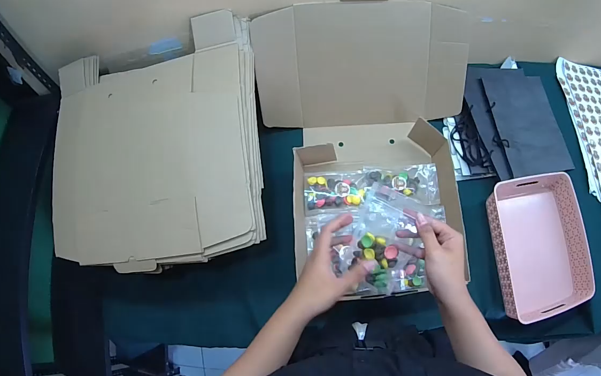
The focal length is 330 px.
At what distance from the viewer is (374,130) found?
30.54 inches

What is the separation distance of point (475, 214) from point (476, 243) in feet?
0.227

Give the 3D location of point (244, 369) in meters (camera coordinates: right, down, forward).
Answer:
(-0.086, 0.253, 0.403)

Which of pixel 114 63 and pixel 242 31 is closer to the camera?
pixel 242 31

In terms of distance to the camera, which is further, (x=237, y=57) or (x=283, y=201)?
(x=283, y=201)

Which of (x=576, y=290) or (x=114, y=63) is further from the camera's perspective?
(x=114, y=63)

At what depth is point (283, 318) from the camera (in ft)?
1.380

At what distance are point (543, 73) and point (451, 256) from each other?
74.8 cm

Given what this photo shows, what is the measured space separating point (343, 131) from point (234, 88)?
306 millimetres

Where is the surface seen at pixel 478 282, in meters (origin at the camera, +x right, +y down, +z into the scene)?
(0.381, 0.223, 0.628)

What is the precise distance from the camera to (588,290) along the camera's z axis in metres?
0.508

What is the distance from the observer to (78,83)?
2.082 ft

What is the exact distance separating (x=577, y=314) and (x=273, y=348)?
0.692 metres

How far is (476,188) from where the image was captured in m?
0.685

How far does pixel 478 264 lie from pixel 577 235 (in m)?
0.266

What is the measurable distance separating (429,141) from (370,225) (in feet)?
0.784

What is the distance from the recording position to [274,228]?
0.717 meters

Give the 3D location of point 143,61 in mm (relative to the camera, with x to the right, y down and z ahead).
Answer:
(-407, -295, 712)

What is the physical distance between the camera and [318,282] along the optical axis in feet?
1.389

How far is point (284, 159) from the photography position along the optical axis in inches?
30.45

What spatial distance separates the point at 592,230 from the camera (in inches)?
21.37
